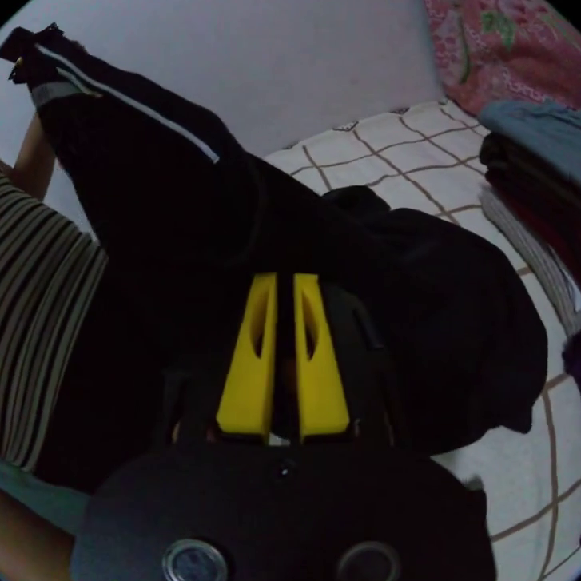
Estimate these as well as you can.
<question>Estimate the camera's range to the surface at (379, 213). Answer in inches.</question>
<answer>around 17in</answer>
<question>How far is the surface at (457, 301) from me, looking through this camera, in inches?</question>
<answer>around 10in</answer>
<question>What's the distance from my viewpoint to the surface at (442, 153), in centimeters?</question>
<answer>around 57cm</answer>
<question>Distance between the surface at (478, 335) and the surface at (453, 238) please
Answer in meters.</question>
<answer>around 0.17m</answer>
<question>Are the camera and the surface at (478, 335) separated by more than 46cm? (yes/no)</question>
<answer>no</answer>
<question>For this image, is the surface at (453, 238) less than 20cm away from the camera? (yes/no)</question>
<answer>no</answer>
